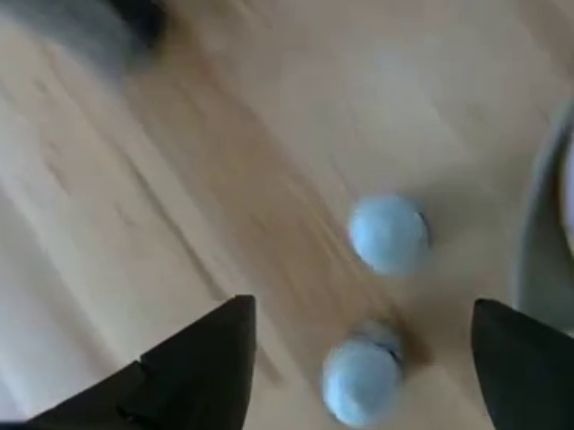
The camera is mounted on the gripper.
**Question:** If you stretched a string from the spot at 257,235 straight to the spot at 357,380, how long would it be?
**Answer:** Roughly 6.6 cm

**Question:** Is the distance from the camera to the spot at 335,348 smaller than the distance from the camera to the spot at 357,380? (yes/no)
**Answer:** No

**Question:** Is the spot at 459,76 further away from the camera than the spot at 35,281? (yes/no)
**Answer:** No

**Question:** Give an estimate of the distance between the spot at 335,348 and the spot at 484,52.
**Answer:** Roughly 10.0 cm

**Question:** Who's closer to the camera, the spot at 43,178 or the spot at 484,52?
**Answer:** The spot at 484,52

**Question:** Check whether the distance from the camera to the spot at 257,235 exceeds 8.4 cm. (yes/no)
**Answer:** Yes

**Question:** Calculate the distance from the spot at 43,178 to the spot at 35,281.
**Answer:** Roughly 3.7 cm

